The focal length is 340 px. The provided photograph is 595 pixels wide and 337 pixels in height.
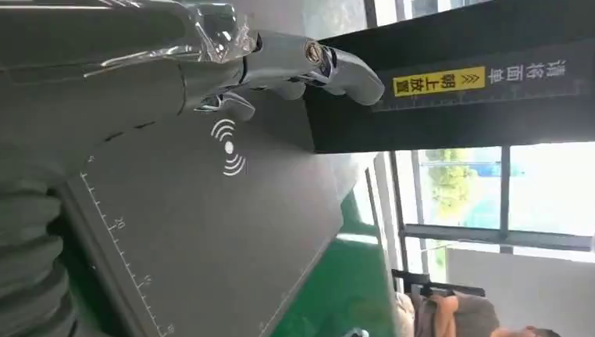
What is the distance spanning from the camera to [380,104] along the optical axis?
41.5cm

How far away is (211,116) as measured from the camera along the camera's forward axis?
1.057 ft

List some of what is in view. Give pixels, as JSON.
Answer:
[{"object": "white wireless symbol", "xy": [229, 148]}]

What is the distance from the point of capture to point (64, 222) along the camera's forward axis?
8.50 inches

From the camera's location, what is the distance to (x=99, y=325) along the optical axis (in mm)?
241
